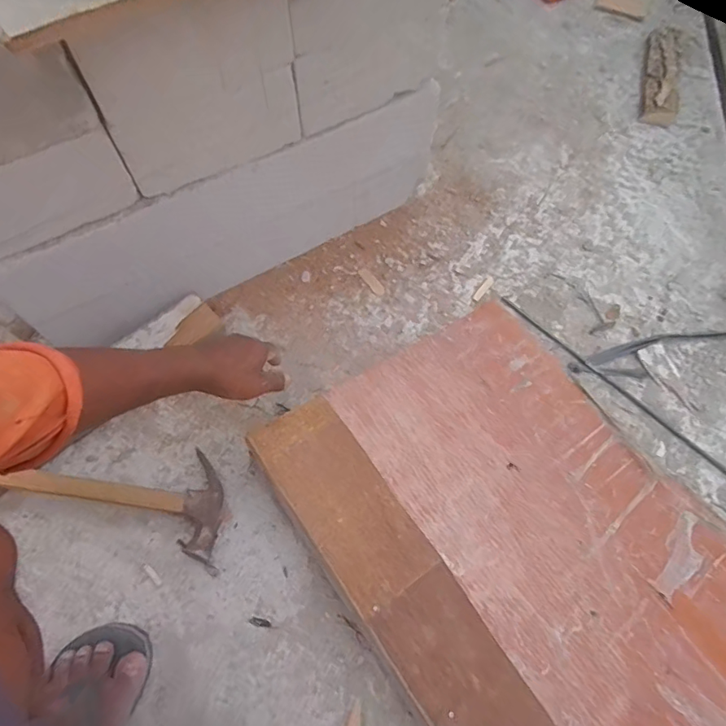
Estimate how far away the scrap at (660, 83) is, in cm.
92.5
